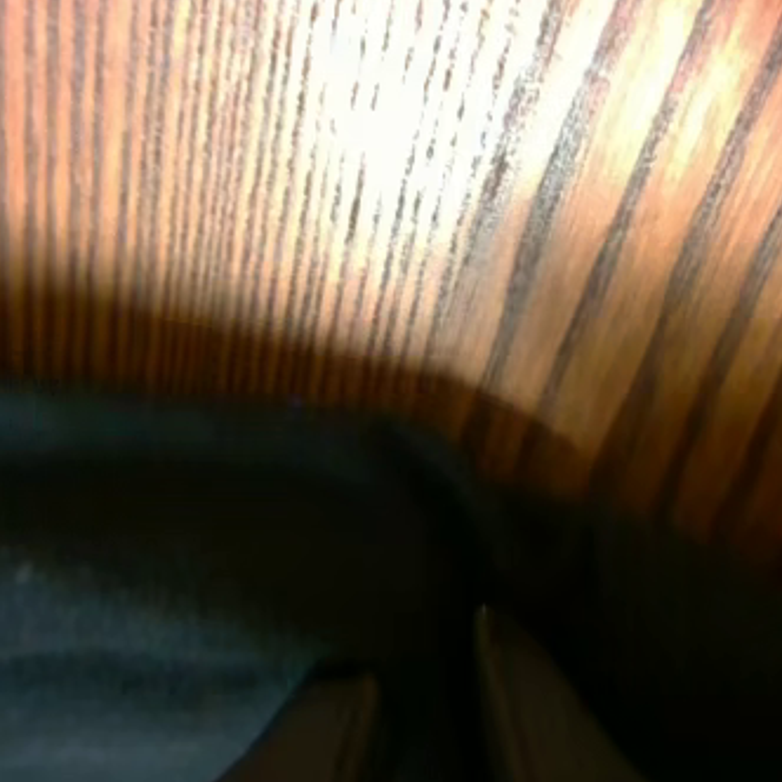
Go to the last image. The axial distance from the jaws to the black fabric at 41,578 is 2.0 cm.
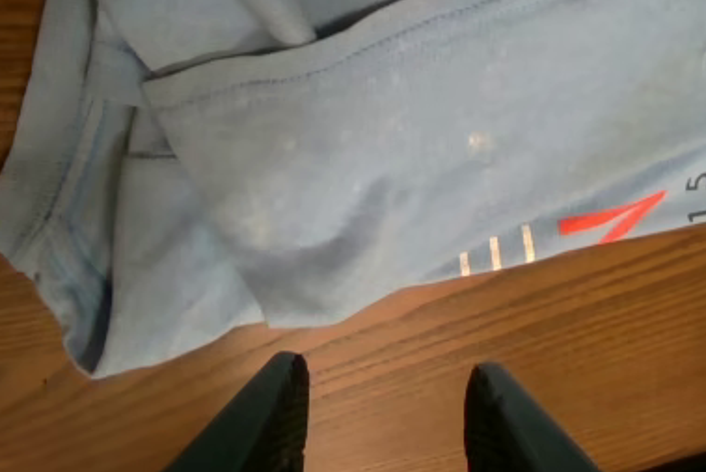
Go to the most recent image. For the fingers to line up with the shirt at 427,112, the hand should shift 1.3 cm to the right.
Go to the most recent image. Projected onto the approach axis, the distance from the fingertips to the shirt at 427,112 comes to 12.2 cm.
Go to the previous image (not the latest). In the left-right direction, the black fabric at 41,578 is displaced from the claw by 6.0 cm to the left.
